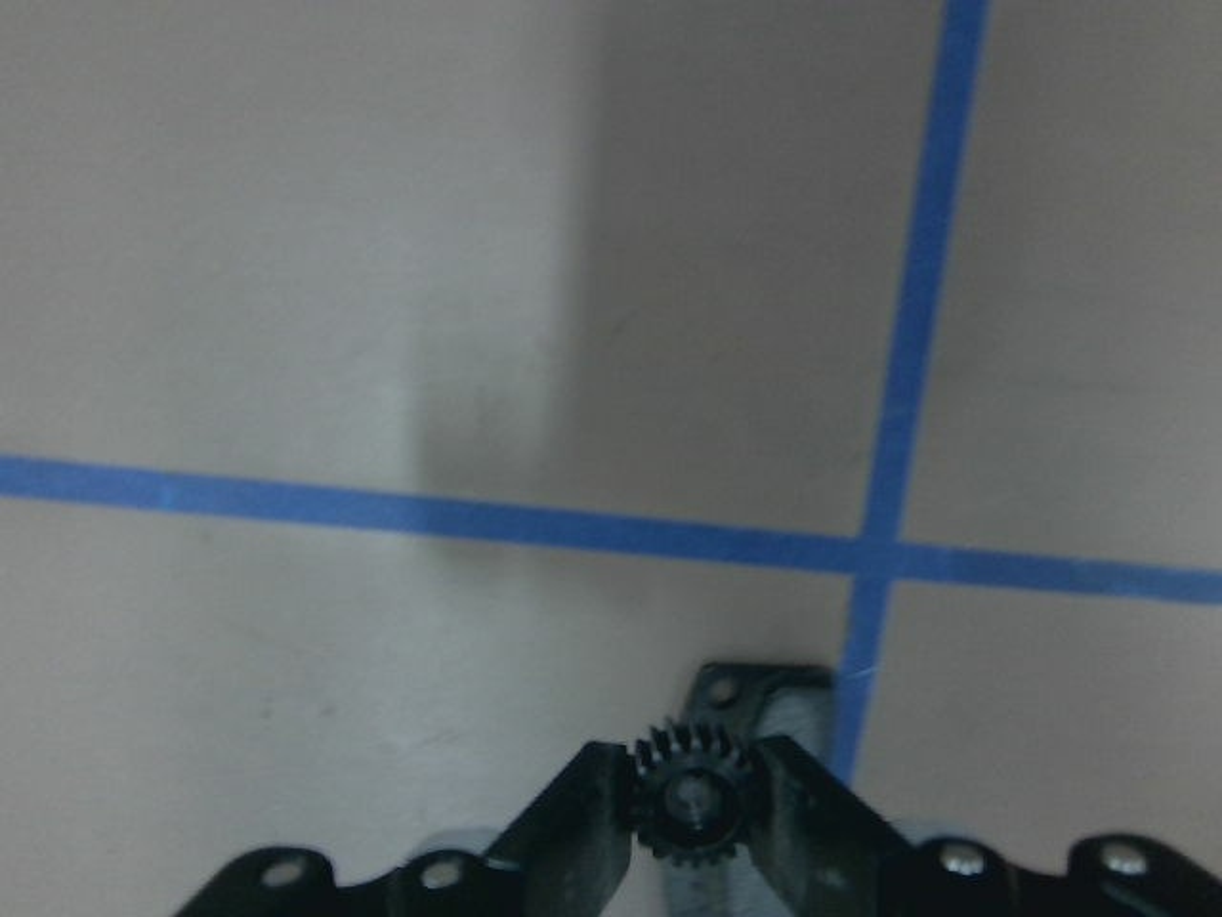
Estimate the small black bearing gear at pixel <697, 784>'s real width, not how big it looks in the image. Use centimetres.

1.9 centimetres

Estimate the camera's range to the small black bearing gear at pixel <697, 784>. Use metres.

0.139 metres

